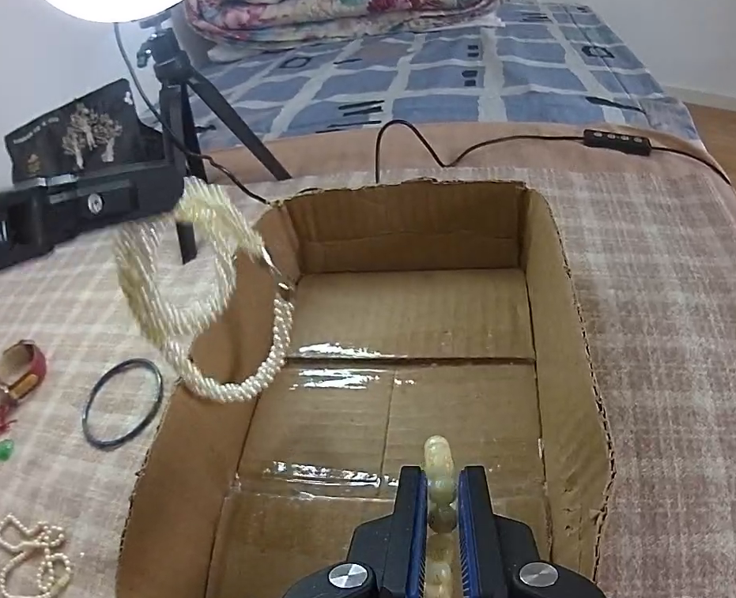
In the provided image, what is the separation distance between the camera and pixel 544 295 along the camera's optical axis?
0.24 metres

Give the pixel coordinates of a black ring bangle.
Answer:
[122, 404]

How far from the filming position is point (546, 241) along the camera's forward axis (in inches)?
9.74

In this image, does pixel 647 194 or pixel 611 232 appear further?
pixel 647 194

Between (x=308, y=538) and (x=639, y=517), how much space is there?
15.1cm

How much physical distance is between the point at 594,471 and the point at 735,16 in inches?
65.37

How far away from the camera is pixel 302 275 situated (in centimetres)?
33.8

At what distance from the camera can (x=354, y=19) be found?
0.97m

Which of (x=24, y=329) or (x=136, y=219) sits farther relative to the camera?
(x=24, y=329)

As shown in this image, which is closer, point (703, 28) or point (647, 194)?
point (647, 194)

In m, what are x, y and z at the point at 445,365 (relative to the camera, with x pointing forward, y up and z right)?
(0.260, -0.036, 0.042)

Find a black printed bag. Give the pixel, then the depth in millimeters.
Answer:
[79,135], 456 millimeters

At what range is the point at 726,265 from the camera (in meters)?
0.27

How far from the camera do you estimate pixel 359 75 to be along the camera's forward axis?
0.76 meters

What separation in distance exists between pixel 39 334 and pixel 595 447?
45.0 centimetres

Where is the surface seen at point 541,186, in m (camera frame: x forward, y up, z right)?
(0.379, 0.096, 0.140)

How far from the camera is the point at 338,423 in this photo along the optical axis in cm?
24.6

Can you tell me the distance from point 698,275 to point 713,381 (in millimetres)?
93

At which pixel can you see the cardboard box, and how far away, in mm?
[571, 324], 195 mm

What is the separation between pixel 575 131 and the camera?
0.46m

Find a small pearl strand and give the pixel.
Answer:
(32,558)

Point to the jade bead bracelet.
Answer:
(439, 463)

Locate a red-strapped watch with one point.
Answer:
[20, 372]
